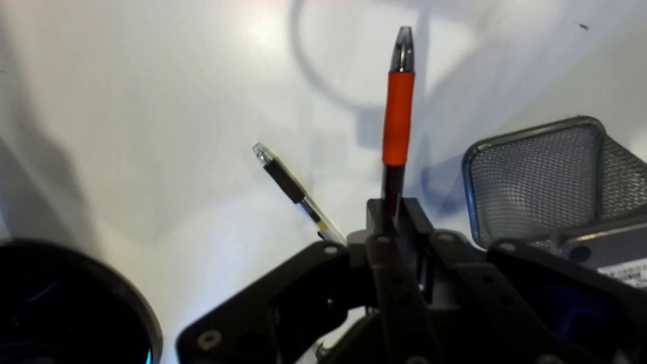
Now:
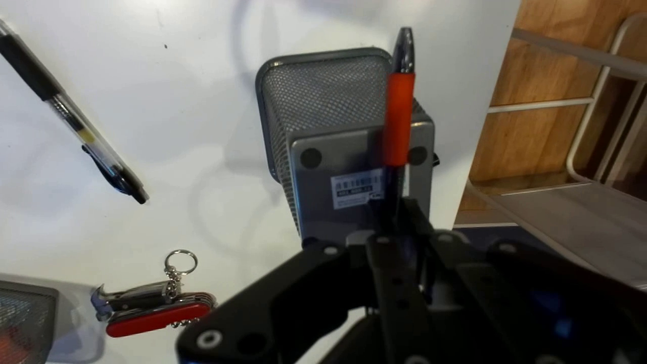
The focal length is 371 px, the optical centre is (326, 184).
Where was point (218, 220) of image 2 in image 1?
hidden
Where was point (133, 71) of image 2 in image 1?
[359, 170]
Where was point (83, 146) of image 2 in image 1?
[318, 232]
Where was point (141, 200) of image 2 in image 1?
hidden
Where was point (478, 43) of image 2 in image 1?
out of view
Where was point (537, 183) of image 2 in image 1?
out of view
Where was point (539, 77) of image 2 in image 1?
out of view
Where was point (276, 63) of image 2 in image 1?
[483, 146]
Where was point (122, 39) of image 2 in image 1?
[351, 148]
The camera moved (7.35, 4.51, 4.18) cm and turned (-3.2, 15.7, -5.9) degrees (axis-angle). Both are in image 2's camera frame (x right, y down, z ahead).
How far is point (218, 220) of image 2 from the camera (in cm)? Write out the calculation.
Match in image 1: hidden, so can't triangulate
Estimated depth ~ 30.4 cm
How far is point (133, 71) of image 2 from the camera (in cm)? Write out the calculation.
Match in image 1: (359, 170)
Lens distortion: small
Corrected for the turn = (359, 170) rotated by (3.2, -15.7, 5.9) degrees = (259, 147)
Disparity in x = 259 - 133 = 126 px
Pixels from centre = 259 - 326 = -67 px
Depth = (focal length * move right - pixels from centre * move ahead) / disparity = (371 * 7.35 - (-67) * 4.18) / 126 = (2726.85 - (-280.06)) / 126 = 3006.91 / 126 = 23.9 cm
